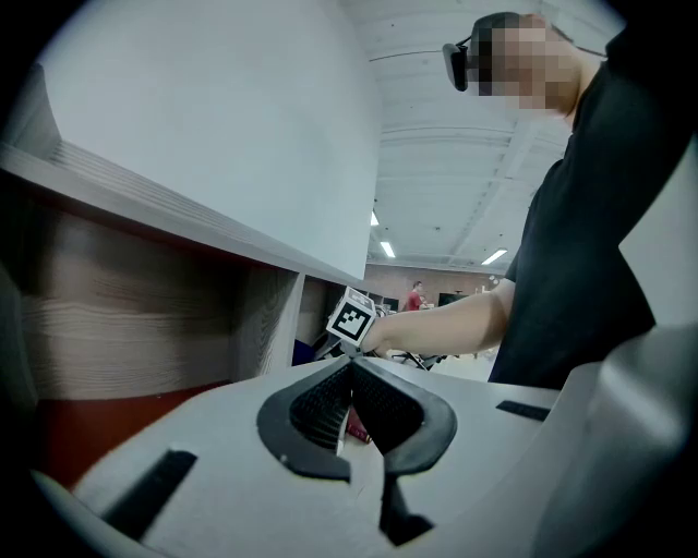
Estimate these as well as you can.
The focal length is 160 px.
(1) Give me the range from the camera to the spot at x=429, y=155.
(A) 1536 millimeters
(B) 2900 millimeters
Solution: A
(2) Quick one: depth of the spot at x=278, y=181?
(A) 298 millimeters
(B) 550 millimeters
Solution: A
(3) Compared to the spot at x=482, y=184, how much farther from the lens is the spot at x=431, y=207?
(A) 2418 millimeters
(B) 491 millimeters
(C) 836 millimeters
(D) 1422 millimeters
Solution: C
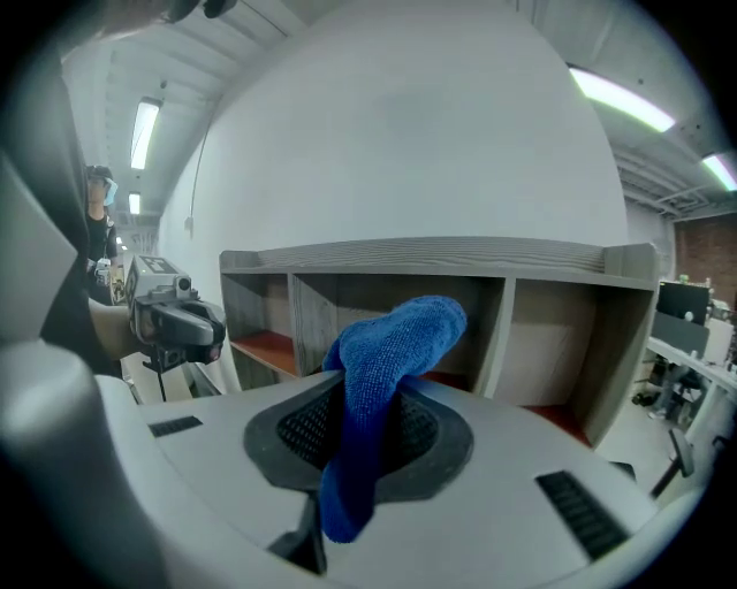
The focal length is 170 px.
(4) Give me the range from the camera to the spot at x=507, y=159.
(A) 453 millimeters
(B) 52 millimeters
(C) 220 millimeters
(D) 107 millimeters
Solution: C
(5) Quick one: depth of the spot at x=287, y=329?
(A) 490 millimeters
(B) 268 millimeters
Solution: A
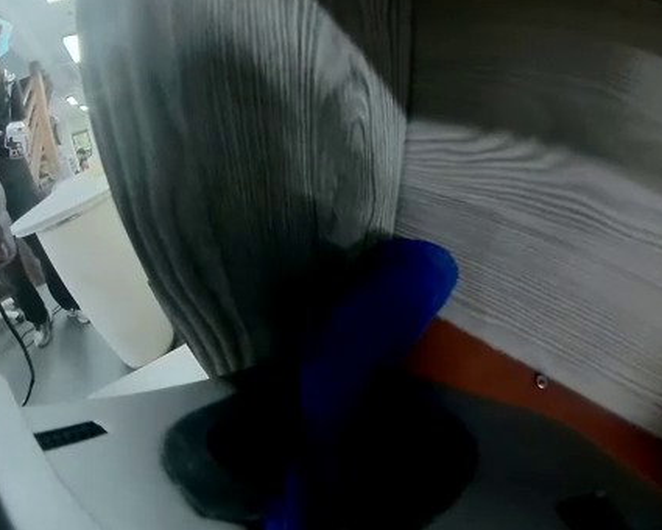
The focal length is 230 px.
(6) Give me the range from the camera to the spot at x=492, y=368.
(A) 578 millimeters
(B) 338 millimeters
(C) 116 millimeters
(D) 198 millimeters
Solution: C
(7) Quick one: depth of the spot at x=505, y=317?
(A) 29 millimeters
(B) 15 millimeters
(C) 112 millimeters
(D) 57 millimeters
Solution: C
